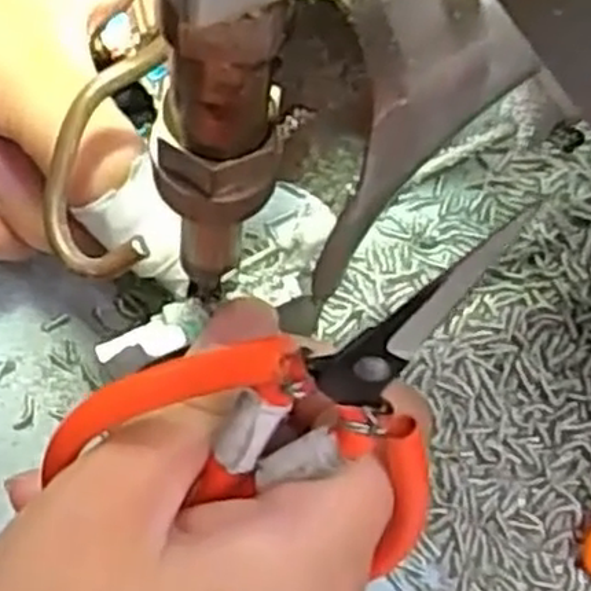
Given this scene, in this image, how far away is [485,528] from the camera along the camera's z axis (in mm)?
217

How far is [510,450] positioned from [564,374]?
0.03m

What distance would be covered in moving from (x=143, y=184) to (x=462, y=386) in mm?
99

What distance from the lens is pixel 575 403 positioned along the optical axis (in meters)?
0.23

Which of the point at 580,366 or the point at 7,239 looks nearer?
the point at 7,239

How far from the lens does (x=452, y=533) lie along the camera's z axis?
21.5 centimetres

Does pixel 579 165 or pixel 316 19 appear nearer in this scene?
pixel 316 19

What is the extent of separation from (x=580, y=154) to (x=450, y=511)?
0.355 ft

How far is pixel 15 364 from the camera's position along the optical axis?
0.22 meters

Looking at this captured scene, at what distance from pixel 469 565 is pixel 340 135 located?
0.362 feet

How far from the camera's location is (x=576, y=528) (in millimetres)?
218

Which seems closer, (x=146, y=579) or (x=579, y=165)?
(x=146, y=579)

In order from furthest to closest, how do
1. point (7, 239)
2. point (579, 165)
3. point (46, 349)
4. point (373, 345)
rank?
1. point (579, 165)
2. point (46, 349)
3. point (7, 239)
4. point (373, 345)

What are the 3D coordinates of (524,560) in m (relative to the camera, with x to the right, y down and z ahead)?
(0.055, 0.064, 0.214)

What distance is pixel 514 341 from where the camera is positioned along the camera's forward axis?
23.7 centimetres

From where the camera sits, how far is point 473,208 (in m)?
0.25

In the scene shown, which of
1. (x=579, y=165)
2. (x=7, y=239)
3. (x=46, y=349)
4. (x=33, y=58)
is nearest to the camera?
(x=33, y=58)

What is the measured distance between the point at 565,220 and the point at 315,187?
10.7 centimetres

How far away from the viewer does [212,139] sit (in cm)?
12.8

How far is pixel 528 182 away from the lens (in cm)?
25.7

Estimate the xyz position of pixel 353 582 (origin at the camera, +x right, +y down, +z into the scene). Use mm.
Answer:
(10, 49, 151)

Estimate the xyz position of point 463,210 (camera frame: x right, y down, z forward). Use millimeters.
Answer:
(45, -22, 253)

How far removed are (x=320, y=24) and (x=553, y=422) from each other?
0.12 meters
